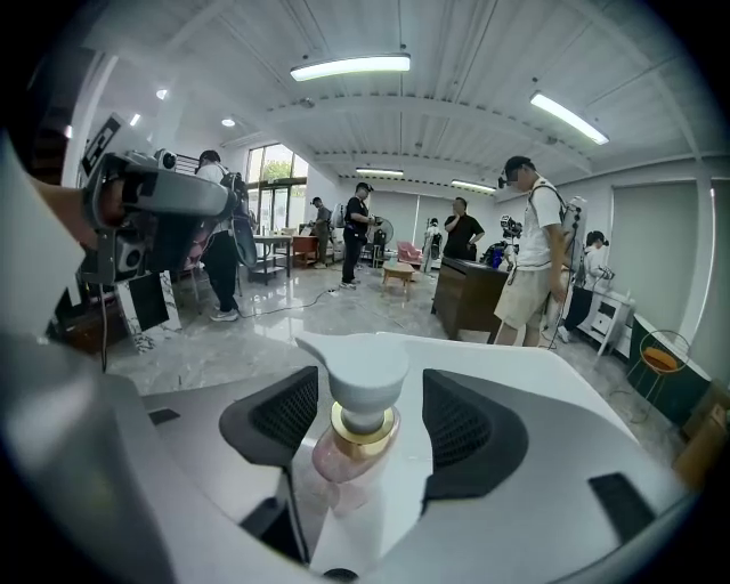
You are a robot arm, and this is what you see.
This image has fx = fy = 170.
> Give me the depth of the point at [291, 253].
[A] 4.0 meters [B] 2.2 meters
[A] 4.0 meters
> Along the viewing direction, how far away is the point at [475, 327]?
[A] 0.2 meters [B] 0.4 meters [C] 0.7 meters [D] 1.4 meters
[D] 1.4 meters
> How far away does the point at [317, 294] sit from the point where this was shot?
[A] 2.5 meters [B] 4.1 meters
[A] 2.5 meters
> Which lies at a shorter distance from the camera: the point at [274, 290] or the point at [307, 316]?
[A] the point at [274, 290] [B] the point at [307, 316]
[B] the point at [307, 316]
> Please tell me the depth of the point at [361, 299] as seen from the camera.
[A] 1.5 meters [B] 4.2 meters [C] 2.5 meters
[C] 2.5 meters
